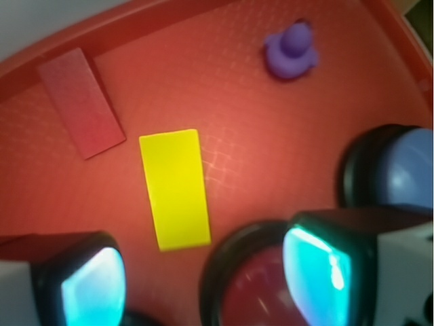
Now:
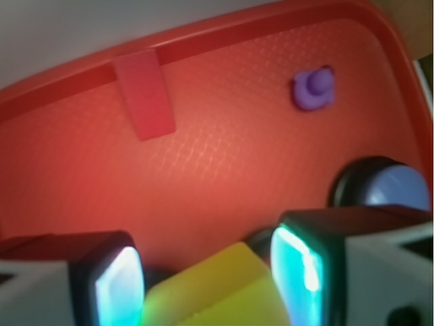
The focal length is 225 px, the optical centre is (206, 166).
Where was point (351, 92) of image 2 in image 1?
[339, 55]
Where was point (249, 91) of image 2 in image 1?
[214, 67]
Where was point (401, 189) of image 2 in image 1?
[426, 158]
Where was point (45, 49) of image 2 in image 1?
out of view
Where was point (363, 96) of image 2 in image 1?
[355, 59]
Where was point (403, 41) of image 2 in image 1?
out of view
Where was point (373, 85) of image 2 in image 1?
[365, 46]
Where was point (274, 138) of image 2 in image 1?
[253, 118]
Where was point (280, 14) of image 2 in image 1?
out of view
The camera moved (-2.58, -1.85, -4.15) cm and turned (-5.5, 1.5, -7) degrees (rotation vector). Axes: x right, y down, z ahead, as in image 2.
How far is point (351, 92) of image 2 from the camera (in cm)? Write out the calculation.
Match in image 1: (339, 55)
Lens distortion: too large to triangulate
Depth ≈ 19.8 cm
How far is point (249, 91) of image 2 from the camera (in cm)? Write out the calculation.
Match in image 1: (214, 67)
Lens distortion: small
With the camera's turn undone = (214, 67) rotated by (5.5, -1.5, 7) degrees = (222, 42)
Disparity in y = 42 - 91 = -49 px
Pixels from centre = 42 - 166 = -124 px
Depth = (focal length × move down - pixels from centre × move ahead) / disparity = (225 × (-1.85) - (-124) × (-4.15)) / (-49) = (-416.25 - 514.6) / (-49) = -930.85 / (-49) = 19.0 cm
